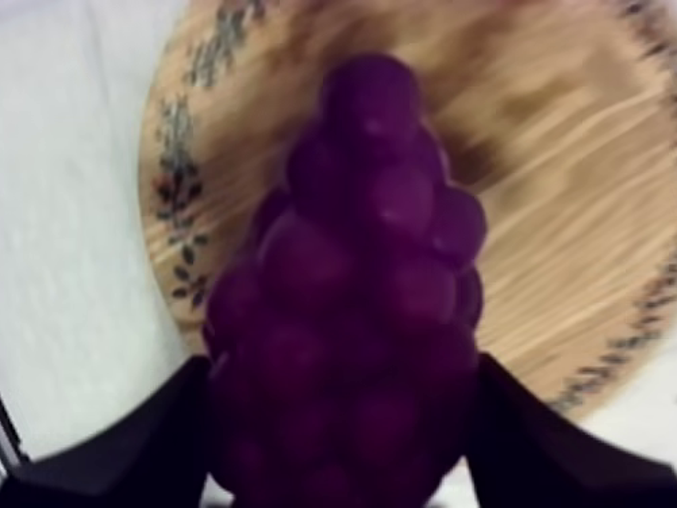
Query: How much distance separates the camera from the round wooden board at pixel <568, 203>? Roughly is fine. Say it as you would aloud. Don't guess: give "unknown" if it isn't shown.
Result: twenty-four centimetres
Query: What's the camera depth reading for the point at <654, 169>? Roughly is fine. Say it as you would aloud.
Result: twenty-three centimetres
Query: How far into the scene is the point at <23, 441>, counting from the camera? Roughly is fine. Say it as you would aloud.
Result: twenty-eight centimetres
